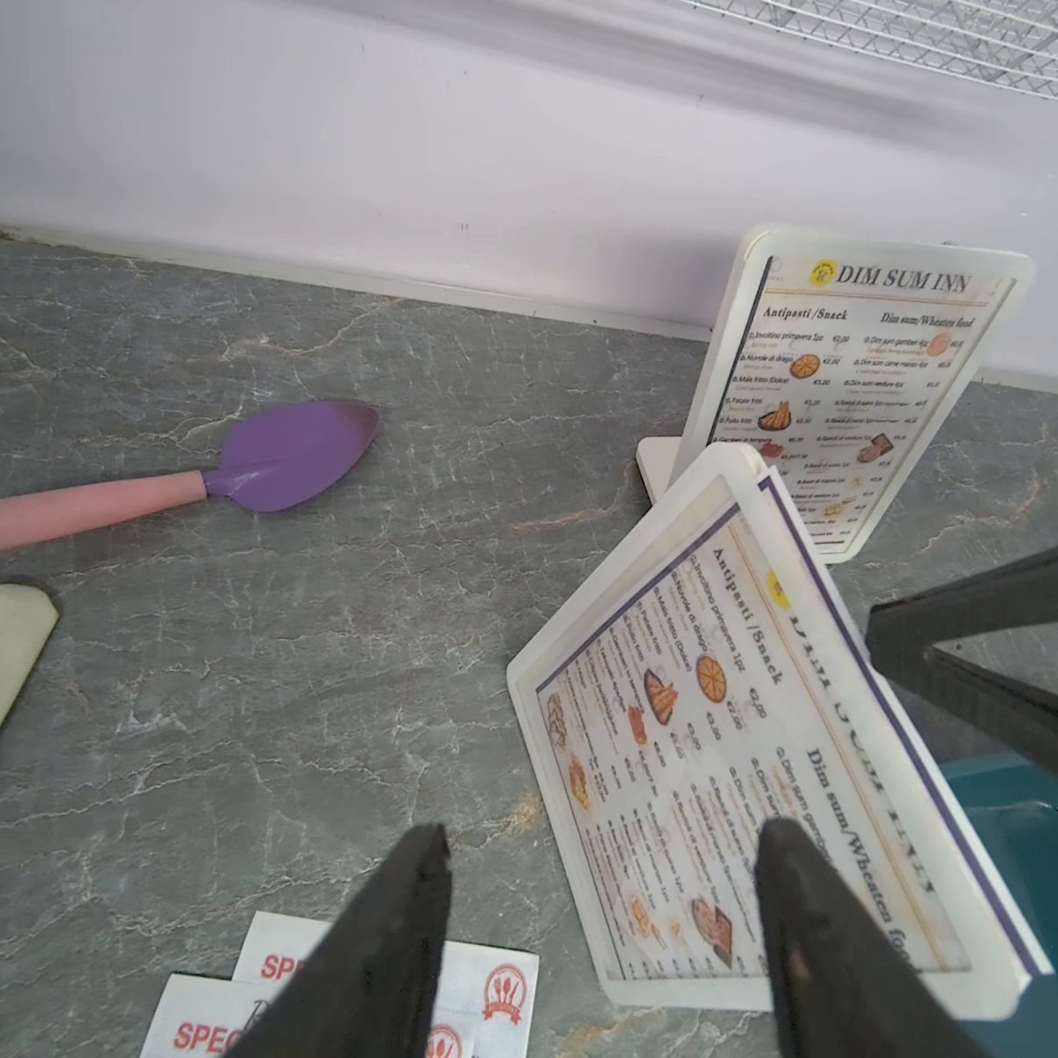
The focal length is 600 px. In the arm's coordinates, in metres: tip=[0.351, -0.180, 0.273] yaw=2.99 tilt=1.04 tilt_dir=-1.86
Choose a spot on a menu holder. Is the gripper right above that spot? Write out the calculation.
Menu holder: at (851, 332)
Where the gripper would land: (475, 898)
Gap right in the picture ≈ 0.161 m
Gap up in the picture ≈ 0.238 m
Picture right, in the arm's axes = (cos(yaw), sin(yaw)) = (cos(2.99), sin(2.99)) = (-0.989, 0.151)
Picture up, in the arm's axes = (-sin(yaw), cos(yaw)) = (-0.151, -0.989)
Move = gap right · picture right + gap up · picture up = 0.161 · (-0.989, 0.151) + 0.238 · (-0.151, -0.989) = (-0.195, -0.211) m
Target = tip + move = (0.351, -0.180) + (-0.195, -0.211) = (0.156, -0.391) m
Length of the move = √((-0.195)² + (-0.211)²) = 0.287 m
Lined up (within 0.02 m)? 0.287 ≥ 0.02, so no
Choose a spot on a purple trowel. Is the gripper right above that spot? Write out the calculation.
Purple trowel: at (298, 446)
Where the gripper would land: (475, 898)
Gap right in the picture ≈ -0.143 m
Gap up in the picture ≈ 0.244 m
Picture right, in the arm's axes = (cos(yaw), sin(yaw)) = (cos(2.99), sin(2.99)) = (-0.989, 0.151)
Picture up, in the arm's axes = (-sin(yaw), cos(yaw)) = (-0.151, -0.989)
Move = gap right · picture right + gap up · picture up = -0.143 · (-0.989, 0.151) + 0.244 · (-0.151, -0.989) = (0.105, -0.263) m
Target = tip + move = (0.351, -0.180) + (0.105, -0.263) = (0.456, -0.443) m
Length of the move = √(0.105² + (-0.263)²) = 0.283 m
Lined up (within 0.02 m)? 0.283 ≥ 0.02, so no
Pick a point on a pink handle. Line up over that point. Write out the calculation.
Pink handle: at (22, 519)
Where the gripper would land: (475, 898)
Gap right in the picture ≈ -0.259 m
Gap up in the picture ≈ 0.163 m
Picture right, in the arm's axes = (cos(yaw), sin(yaw)) = (cos(2.99), sin(2.99)) = (-0.989, 0.151)
Picture up, in the arm's axes = (-sin(yaw), cos(yaw)) = (-0.151, -0.989)
Move = gap right · picture right + gap up · picture up = -0.259 · (-0.989, 0.151) + 0.163 · (-0.151, -0.989) = (0.232, -0.200) m
Target = tip + move = (0.351, -0.180) + (0.232, -0.200) = (0.583, -0.380) m
Length of the move = √(0.232² + (-0.200)²) = 0.306 m
Lined up before moving (within 0.02 m)? 0.306 ≥ 0.02, so no
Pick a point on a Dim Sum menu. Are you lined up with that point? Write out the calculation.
Dim Sum menu: at (692, 740)
Where the gripper would land: (475, 898)
Gap right in the picture ≈ 0.070 m
Gap up in the picture ≈ 0.047 m
Picture right, in the arm's axes = (cos(yaw), sin(yaw)) = (cos(2.99), sin(2.99)) = (-0.989, 0.151)
Picture up, in the arm's axes = (-sin(yaw), cos(yaw)) = (-0.151, -0.989)
Move = gap right · picture right + gap up · picture up = 0.070 · (-0.989, 0.151) + 0.047 · (-0.151, -0.989) = (-0.076, -0.036) m
Target = tip + move = (0.351, -0.180) + (-0.076, -0.036) = (0.275, -0.216) m
Length of the move = √((-0.076)² + (-0.036)²) = 0.084 m
Lined up (within 0.02 m)? 0.084 ≥ 0.02, so no
